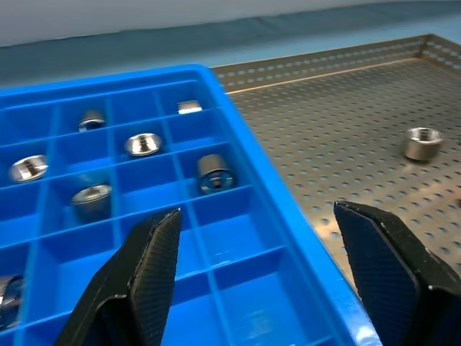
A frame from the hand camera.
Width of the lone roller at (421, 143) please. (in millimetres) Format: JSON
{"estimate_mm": 36}
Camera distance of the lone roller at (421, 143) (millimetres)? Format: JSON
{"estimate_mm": 302}
